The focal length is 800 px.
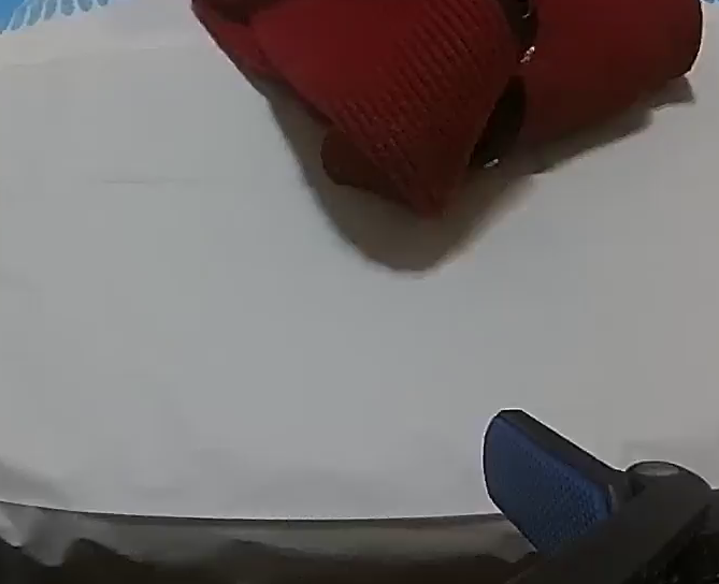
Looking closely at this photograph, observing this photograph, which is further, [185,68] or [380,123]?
[185,68]

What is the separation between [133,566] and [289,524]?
0.069m

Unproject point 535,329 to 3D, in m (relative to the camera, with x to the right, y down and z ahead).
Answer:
(0.084, 0.018, 0.376)

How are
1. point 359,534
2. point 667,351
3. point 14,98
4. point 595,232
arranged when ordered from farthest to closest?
point 14,98 > point 595,232 > point 667,351 > point 359,534

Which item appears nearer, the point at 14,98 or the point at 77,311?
the point at 77,311

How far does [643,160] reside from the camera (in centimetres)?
45.3

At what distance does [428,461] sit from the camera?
13.03 inches

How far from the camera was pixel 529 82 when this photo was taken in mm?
398

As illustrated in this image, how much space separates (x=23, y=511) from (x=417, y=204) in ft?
0.756

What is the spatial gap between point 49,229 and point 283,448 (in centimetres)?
19.5

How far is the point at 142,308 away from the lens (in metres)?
0.388

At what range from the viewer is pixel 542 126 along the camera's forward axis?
428mm

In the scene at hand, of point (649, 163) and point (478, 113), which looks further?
point (649, 163)

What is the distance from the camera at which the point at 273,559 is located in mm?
313

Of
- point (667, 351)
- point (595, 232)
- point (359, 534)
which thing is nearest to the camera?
point (359, 534)

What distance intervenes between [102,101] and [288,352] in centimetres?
24.3

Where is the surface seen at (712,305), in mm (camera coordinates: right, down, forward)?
(180, 9, 381)

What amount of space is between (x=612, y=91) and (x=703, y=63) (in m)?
0.136

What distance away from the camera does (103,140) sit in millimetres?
476

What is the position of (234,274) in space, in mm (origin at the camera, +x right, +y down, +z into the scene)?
(-63, -9, 404)

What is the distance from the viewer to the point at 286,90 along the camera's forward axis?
0.502 m

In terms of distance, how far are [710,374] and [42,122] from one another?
1.388 feet

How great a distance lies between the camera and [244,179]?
1.471ft
